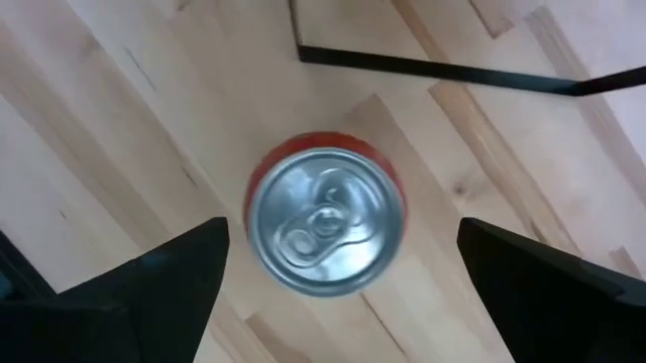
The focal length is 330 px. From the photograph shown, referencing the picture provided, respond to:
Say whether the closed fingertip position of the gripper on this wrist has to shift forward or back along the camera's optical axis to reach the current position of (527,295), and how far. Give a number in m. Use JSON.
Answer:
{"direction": "back", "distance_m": 0.032}

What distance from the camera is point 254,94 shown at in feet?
0.751

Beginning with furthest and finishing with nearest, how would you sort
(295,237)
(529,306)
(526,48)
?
(526,48) → (295,237) → (529,306)

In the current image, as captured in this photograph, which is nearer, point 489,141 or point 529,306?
point 529,306

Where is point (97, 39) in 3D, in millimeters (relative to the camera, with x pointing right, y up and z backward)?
(-154, 95, -223)

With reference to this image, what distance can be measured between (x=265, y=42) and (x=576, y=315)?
220 mm

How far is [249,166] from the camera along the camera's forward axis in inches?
9.21

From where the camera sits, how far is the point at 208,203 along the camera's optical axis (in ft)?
0.775

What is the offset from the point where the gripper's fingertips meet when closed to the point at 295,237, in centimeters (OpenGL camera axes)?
(-2.0, -0.3, -0.7)

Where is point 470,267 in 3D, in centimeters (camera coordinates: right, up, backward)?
(4.7, -2.8, -10.2)

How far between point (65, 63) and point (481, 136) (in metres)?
0.296

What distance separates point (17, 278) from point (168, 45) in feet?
0.662

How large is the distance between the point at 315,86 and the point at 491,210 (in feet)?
0.510

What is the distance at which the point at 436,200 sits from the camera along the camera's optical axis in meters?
0.238

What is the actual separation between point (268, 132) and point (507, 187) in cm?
17.6

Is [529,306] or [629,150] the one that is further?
[629,150]

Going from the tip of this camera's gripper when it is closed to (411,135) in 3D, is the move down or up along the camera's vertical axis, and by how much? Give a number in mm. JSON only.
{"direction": "up", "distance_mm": 48}

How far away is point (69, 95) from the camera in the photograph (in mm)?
227

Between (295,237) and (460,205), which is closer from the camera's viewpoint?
(295,237)

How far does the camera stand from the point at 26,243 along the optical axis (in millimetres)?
236

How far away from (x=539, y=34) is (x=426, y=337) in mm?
233

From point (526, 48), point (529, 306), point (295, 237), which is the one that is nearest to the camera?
point (529, 306)

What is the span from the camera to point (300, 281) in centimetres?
11.8

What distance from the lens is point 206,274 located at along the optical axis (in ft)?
0.292

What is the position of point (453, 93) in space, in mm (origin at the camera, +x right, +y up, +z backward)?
(93, 59, -229)

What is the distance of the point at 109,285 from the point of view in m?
0.063

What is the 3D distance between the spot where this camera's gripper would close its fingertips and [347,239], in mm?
8
